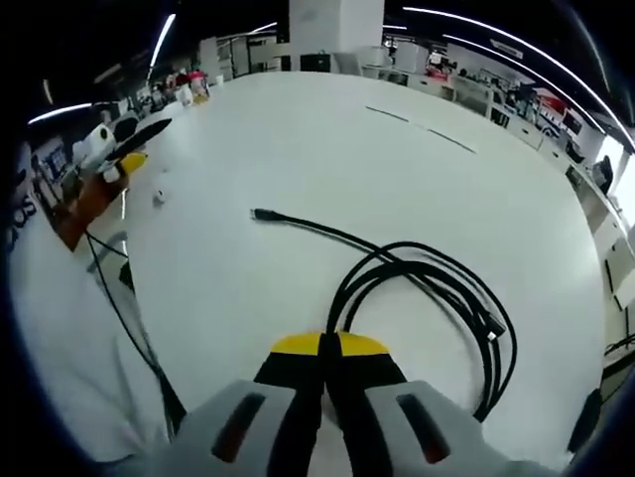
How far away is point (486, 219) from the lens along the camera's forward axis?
211 mm

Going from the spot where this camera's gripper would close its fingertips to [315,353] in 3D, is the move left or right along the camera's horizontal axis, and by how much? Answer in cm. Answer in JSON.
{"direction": "left", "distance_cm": 1.8}

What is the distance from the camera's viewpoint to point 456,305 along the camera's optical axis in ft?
0.468

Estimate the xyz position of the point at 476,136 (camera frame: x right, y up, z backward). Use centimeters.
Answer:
(40.2, 28.6, -41.1)

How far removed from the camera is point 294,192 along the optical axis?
0.232 meters

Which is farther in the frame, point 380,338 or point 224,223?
point 224,223

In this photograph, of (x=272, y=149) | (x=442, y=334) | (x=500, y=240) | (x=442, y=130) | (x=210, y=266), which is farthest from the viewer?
(x=442, y=130)

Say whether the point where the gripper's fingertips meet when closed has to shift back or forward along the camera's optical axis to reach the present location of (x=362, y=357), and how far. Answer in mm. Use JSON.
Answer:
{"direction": "back", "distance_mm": 47}

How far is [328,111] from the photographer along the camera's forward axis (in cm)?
42.6

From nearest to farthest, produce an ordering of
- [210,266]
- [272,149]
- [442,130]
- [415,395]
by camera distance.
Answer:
[415,395] < [210,266] < [272,149] < [442,130]

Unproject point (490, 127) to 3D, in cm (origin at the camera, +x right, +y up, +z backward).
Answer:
(61.3, 43.3, -52.5)

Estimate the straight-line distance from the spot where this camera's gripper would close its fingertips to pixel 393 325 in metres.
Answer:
0.039

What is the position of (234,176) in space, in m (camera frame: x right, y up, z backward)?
(-0.129, 0.090, -0.257)

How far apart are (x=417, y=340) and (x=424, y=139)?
364mm

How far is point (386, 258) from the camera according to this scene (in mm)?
175

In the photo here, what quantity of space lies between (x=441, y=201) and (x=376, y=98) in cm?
51.1

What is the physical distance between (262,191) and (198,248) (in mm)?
100

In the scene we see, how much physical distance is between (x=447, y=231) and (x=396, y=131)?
0.259 metres

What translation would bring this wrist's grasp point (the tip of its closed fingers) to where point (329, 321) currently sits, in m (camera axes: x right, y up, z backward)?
(-0.011, 0.002, -0.006)

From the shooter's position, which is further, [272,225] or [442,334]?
[272,225]

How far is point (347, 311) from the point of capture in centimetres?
14.6

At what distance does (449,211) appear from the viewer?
217mm

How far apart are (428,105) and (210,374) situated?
0.844 m

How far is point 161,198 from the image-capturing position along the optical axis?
0.222m

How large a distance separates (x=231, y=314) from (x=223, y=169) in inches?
8.77

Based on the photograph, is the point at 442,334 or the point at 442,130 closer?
the point at 442,334

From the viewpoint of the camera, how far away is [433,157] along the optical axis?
297 mm
